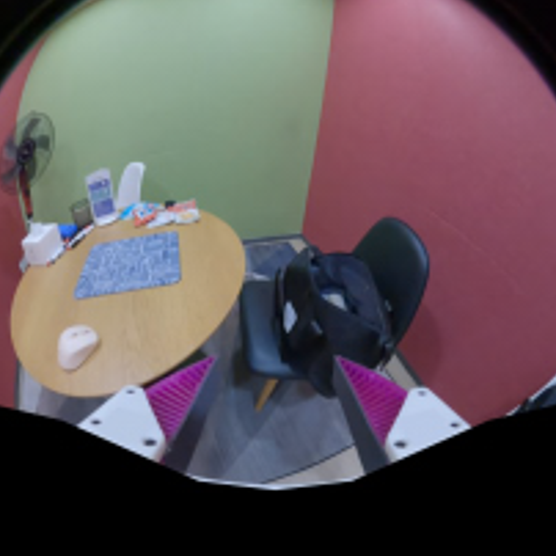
Question: Say which is nearer to the lens: pixel x=361, y=356 or pixel x=397, y=348.
Answer: Pixel x=361, y=356, it seems.

Question: What distance separates pixel x=290, y=213 from pixel x=108, y=339? A rough figure will do.
Answer: Straight line: 1796 millimetres.

Question: If I drew a straight line from pixel x=293, y=133 to pixel x=361, y=356, how long would it be? A rough figure will do.
Answer: My estimate is 1601 millimetres.

Question: How much distance separates the camera from pixel x=293, y=133? A rough figure will do.
Answer: 1530 millimetres from the camera.

Question: Check which of pixel x=290, y=213 and pixel x=229, y=372 is farther from the camera.
Answer: That's pixel x=290, y=213.

Question: Give the depth of pixel x=342, y=83 relative to the camera. A rough figure will do.
Answer: Depth: 1165 millimetres.

Question: How far are pixel x=342, y=83 and pixel x=229, y=372 from each other? A rough figure will do.
Answer: Approximately 1903 millimetres.

Question: What's the camera depth reading for pixel x=108, y=339? A rough figure will do.
Answer: Somewhere near 375 millimetres.

